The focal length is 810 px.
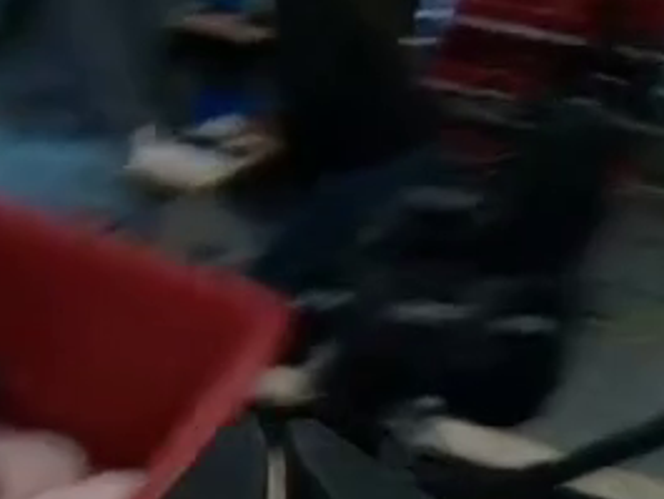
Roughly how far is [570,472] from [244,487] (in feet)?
2.448

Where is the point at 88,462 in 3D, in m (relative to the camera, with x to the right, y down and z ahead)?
(-0.208, 0.182, 0.660)

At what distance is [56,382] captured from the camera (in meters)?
0.646

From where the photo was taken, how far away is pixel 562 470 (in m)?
0.771

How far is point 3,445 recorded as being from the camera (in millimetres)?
589

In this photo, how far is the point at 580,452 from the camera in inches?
30.34

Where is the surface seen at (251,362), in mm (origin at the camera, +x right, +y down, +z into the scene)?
(-54, 75, 535)

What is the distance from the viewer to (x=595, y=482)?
88.6 centimetres

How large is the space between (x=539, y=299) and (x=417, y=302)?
0.091 meters

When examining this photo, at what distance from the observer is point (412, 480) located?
0.798 metres

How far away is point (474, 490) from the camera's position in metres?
0.783

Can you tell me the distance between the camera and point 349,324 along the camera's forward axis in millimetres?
597

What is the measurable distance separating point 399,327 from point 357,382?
0.183 meters

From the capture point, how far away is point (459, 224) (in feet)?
2.087

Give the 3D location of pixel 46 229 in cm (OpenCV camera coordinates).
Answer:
(-22.6, -1.7, 62.0)

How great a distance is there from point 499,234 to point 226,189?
1424mm

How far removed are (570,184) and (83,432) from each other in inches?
16.93

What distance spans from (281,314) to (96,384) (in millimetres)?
170
